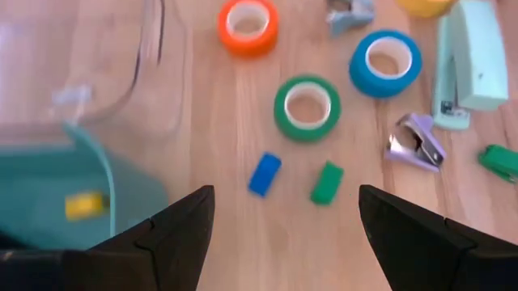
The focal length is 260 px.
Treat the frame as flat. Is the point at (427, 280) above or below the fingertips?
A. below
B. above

A.

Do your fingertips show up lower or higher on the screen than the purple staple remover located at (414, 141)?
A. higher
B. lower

B.

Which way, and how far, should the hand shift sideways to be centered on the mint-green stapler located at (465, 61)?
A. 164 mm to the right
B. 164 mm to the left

A.

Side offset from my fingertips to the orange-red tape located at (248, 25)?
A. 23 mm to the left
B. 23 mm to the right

A.

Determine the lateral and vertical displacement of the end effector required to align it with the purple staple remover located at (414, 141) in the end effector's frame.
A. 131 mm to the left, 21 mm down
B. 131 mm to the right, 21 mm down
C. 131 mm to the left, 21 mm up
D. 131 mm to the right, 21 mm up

B.

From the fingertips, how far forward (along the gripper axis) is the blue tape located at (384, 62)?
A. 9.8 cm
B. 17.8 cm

B.

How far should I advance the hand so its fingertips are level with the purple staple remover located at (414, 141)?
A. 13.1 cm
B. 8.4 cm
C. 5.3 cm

A.

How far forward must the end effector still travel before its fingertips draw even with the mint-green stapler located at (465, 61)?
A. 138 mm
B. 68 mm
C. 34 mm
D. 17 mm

A.

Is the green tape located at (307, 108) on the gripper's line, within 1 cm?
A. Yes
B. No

B.

